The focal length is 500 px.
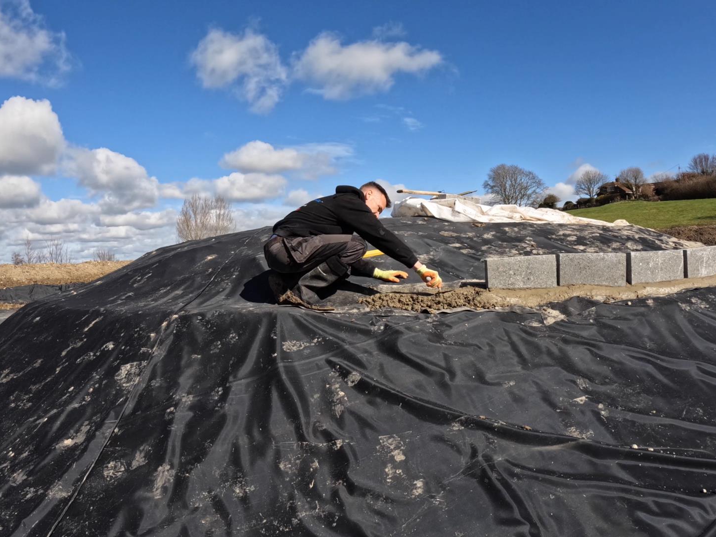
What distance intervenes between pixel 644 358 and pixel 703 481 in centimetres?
85

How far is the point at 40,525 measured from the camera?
2.19m

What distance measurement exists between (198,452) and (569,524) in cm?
165

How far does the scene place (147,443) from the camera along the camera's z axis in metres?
2.49

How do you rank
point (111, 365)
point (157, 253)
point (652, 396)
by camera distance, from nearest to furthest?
point (652, 396) < point (111, 365) < point (157, 253)

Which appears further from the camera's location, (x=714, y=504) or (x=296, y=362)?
(x=296, y=362)

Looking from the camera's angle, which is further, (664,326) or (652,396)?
(664,326)

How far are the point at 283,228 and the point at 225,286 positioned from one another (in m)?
0.83

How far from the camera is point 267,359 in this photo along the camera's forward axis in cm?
281

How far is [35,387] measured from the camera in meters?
3.34

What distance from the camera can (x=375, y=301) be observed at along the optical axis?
336 centimetres

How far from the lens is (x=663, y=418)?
2491 millimetres

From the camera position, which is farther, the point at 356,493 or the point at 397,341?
the point at 397,341

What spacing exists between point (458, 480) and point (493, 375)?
661 millimetres

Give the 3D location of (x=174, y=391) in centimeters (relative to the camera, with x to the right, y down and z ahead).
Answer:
(-98, 66, 276)

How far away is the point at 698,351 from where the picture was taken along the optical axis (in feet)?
9.96

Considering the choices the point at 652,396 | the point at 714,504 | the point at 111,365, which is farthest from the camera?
the point at 111,365

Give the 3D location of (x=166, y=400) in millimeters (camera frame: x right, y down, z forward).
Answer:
(-1007, 698, 2710)

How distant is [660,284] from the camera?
3.79m

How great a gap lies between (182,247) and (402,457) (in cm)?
431

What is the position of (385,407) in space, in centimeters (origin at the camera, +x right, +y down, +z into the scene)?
(14, 69, 250)

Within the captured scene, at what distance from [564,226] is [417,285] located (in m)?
3.15

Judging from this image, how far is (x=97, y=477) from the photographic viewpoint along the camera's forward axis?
2.37m
